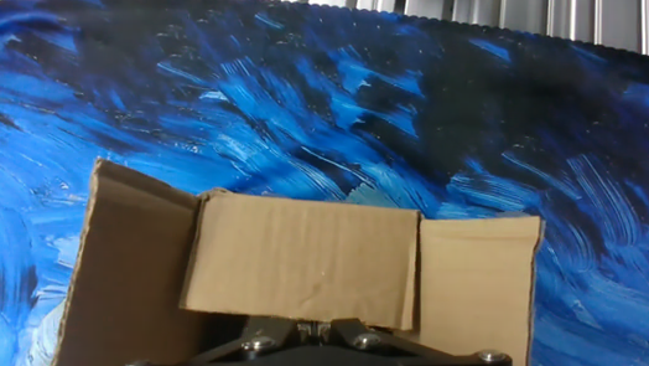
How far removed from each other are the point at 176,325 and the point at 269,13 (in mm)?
270

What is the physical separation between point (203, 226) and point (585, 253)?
27.3 cm

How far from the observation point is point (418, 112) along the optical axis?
41.9 centimetres

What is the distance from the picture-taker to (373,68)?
428 millimetres

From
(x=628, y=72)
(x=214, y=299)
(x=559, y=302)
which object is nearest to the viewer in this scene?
(x=214, y=299)

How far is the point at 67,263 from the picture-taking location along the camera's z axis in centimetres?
38.3

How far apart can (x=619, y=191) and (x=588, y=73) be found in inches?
3.59

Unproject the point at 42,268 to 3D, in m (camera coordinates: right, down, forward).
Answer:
(-0.191, 0.058, 0.382)

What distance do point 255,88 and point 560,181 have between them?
9.22 inches

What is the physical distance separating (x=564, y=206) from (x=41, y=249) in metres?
0.37

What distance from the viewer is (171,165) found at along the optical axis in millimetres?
404

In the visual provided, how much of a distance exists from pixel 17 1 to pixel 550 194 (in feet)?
1.37

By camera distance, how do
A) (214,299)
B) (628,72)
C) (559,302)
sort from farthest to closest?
1. (628,72)
2. (559,302)
3. (214,299)

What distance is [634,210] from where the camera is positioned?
0.40 meters

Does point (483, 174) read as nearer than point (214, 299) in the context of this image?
No

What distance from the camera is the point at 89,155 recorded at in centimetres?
40.5

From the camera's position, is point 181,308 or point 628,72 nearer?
point 181,308

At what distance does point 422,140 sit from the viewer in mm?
412

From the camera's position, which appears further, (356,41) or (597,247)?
(356,41)

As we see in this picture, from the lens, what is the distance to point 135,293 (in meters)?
0.23

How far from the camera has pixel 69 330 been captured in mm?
204

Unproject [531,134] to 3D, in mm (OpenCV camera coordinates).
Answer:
(154, -36, 416)

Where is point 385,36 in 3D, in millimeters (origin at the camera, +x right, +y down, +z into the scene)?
(48, -114, 434)
